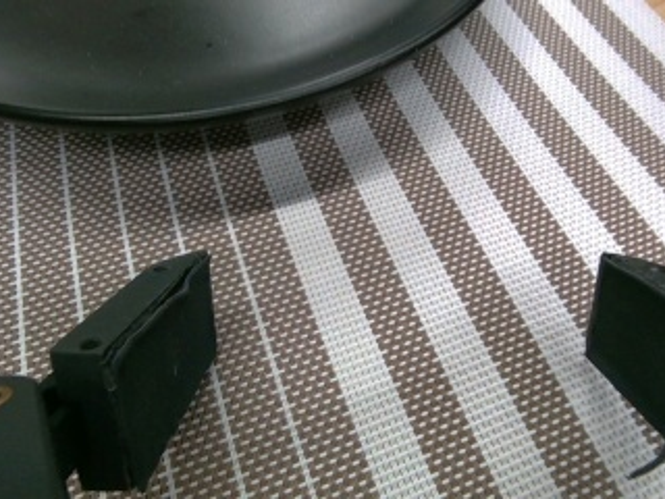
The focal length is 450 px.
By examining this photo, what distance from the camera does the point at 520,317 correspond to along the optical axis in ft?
0.34

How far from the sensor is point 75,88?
0.12 m

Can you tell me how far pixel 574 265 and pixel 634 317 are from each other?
0.04 metres

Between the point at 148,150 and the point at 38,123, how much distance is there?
30 mm

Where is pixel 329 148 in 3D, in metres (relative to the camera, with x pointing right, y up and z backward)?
(-0.001, 0.029, -0.128)

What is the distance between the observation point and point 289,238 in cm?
11.5

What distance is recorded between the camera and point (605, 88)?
0.449 feet

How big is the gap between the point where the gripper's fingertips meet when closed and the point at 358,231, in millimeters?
16

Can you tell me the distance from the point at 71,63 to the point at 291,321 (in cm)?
9.8

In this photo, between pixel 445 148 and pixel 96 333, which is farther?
pixel 445 148

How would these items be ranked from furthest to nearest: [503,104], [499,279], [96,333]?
1. [503,104]
2. [499,279]
3. [96,333]

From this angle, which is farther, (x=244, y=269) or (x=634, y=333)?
(x=244, y=269)

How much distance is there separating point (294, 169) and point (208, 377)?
0.191 feet

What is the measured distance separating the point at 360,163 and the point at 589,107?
7.4 cm

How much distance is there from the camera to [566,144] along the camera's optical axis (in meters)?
0.13

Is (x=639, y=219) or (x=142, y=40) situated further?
(x=142, y=40)

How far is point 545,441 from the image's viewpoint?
9.1 cm

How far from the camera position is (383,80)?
14.1 cm

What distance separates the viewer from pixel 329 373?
0.10m

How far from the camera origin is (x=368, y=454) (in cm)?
9.1

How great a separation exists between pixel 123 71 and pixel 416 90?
0.279 feet

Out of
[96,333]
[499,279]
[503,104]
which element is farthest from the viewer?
[503,104]

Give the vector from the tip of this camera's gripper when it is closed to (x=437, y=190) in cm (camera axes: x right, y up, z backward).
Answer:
(1.2, 2.3, -0.8)

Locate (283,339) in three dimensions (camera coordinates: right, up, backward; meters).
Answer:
(-0.011, -0.020, -0.103)

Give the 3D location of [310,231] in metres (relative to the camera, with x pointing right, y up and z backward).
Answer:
(-0.005, 0.005, -0.116)

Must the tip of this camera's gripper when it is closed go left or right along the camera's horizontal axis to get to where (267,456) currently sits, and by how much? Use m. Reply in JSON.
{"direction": "left", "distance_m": 0.030}

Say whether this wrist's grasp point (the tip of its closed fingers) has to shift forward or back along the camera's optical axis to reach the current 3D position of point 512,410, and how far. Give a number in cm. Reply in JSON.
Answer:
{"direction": "back", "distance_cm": 1.9}
